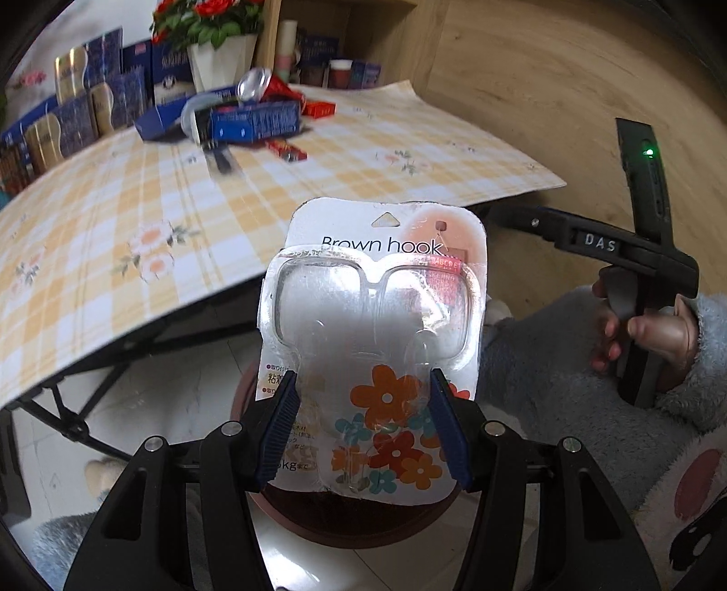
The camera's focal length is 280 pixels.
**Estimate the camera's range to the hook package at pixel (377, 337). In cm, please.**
12.1 cm, roughly.

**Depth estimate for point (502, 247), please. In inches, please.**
About 30.7 in.

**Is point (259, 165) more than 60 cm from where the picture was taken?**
No

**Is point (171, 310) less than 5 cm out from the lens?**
No

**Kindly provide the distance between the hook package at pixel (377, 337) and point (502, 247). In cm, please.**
The distance is about 80.9 cm.

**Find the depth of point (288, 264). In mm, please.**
Point (288, 264) sits about 124 mm away.

